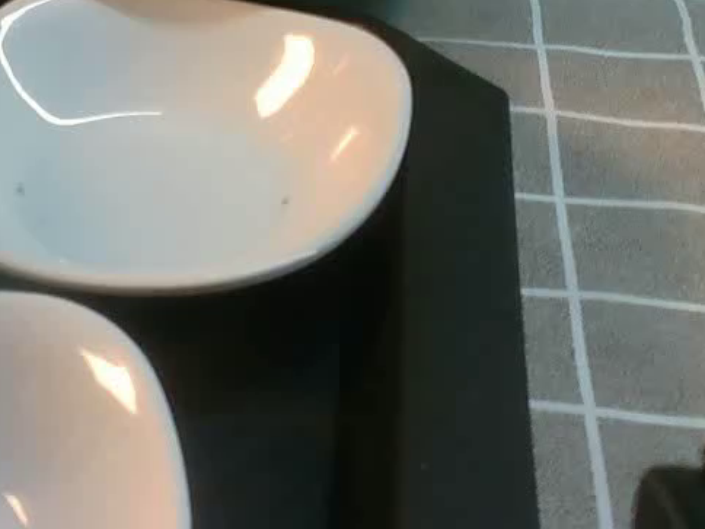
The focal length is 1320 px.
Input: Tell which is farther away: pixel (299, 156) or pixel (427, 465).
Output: Pixel (299, 156).
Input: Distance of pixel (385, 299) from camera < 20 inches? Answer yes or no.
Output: Yes.
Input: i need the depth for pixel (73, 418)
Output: 10.9 inches.
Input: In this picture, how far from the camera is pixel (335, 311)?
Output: 13.4 inches.
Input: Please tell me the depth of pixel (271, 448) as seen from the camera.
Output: 12.1 inches.
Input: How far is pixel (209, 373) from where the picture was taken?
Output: 12.6 inches.
